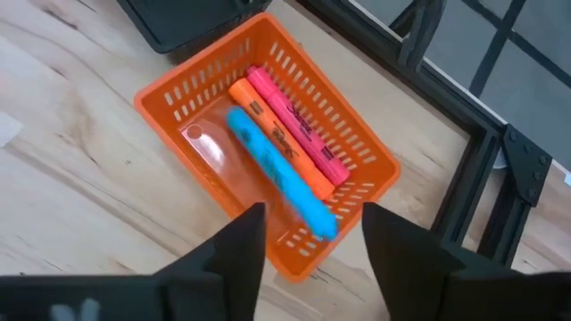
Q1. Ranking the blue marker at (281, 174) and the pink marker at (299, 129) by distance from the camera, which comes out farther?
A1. The pink marker.

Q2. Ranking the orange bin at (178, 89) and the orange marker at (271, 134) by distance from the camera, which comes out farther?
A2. The orange marker.

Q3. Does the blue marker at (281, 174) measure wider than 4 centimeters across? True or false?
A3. False.

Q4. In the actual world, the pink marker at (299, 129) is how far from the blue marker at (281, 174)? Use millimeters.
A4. About 53 millimeters.

